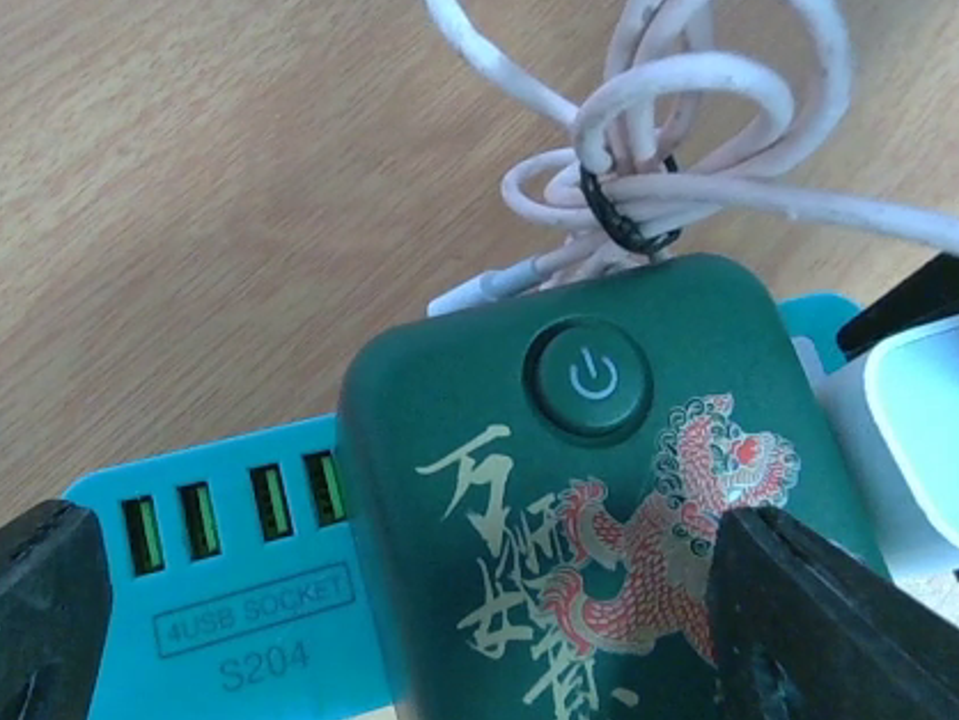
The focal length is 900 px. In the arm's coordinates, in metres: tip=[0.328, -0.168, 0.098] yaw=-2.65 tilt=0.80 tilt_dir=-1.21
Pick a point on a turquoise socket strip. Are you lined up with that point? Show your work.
Turquoise socket strip: pixel (239, 645)
Where the gripper would land if it went straight down: (407, 554)
Gap right in the image ≈ -0.020 m
Gap up in the image ≈ -0.016 m
Image right, in the arm's axes = (cos(yaw), sin(yaw)) = (cos(-2.65), sin(-2.65)) = (-0.882, -0.472)
Image up, in the arm's axes = (-sin(yaw), cos(yaw)) = (0.472, -0.882)
Move = gap right · image right + gap up · image up = -0.020 · (-0.882, -0.472) + (-0.016) · (0.472, -0.882) = (0.010, 0.024) m
New position = tip + move = (0.328, -0.168) + (0.010, 0.024) = (0.338, -0.144) m
Distance to move = √(0.010² + 0.024²) = 0.026 m
Lined up (within 0.02 m)? 0.026 ≥ 0.02, so no
